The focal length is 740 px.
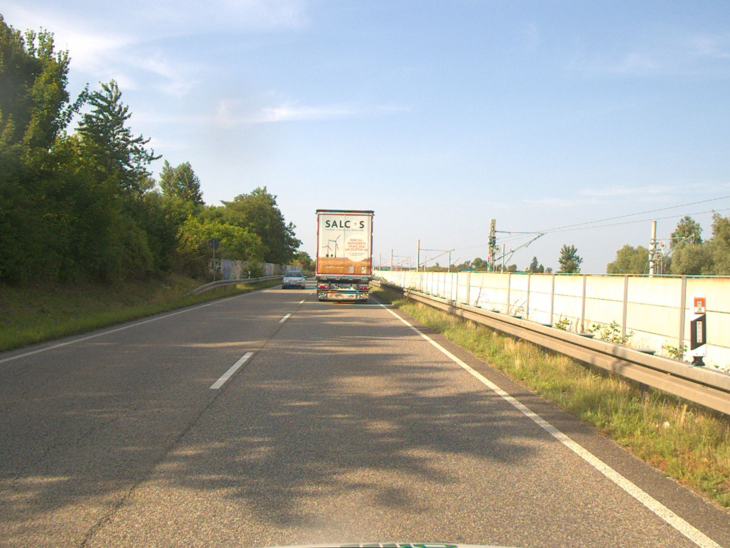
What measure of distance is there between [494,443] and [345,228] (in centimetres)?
2600

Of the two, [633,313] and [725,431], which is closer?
[725,431]

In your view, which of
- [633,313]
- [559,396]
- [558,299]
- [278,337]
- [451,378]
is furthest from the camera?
[558,299]

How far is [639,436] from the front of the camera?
21.5 ft

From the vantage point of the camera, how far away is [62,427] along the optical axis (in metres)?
7.12

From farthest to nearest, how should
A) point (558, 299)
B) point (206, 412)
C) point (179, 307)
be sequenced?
point (558, 299) → point (179, 307) → point (206, 412)

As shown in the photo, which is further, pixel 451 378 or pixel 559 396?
pixel 451 378

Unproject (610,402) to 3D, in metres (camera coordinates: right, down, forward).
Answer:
(2.71, 1.35, 8.18)

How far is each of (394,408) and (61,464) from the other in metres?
3.76

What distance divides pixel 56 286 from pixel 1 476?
23.5 meters

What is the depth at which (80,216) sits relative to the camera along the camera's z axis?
2823 cm

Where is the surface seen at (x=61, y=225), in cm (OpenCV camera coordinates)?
(-1139, -173, 2757)

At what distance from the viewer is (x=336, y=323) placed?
21339 mm

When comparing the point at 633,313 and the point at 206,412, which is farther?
the point at 633,313

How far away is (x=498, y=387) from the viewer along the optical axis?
32.5ft

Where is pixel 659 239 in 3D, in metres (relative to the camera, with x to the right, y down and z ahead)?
(22.70, -2.56, 56.99)

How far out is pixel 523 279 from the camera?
153ft

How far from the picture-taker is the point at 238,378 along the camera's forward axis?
10.3 m

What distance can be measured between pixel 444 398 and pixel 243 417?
2.57 metres

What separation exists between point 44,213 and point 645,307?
22600 mm

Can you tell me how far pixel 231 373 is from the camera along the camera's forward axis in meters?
10.7

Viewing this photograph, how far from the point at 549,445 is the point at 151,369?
21.4 ft

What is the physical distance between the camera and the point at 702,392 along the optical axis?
6.52m
